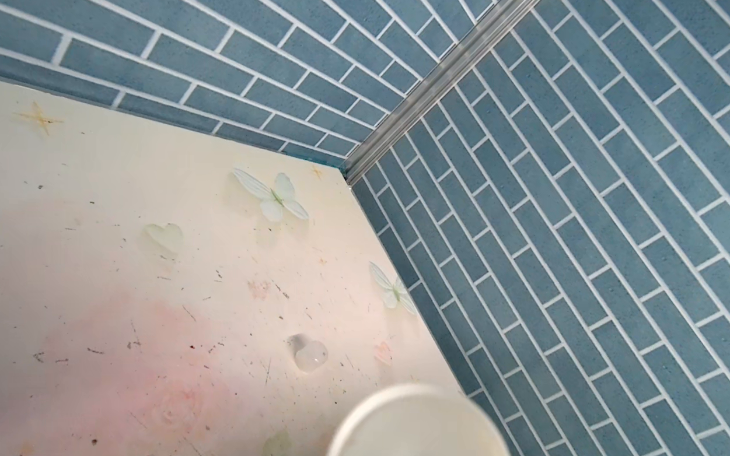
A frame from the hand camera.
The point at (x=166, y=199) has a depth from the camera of 433 millimetres.
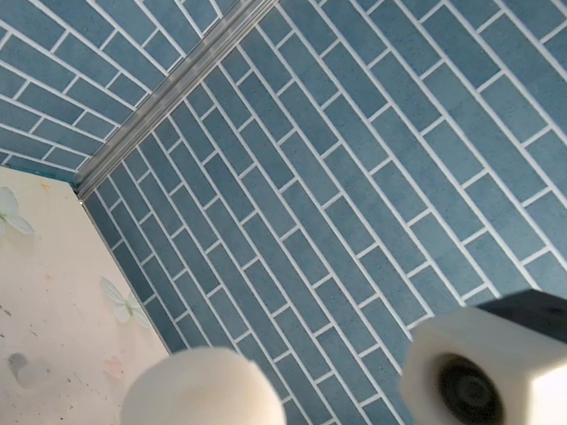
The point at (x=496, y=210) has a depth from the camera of 641 millimetres.
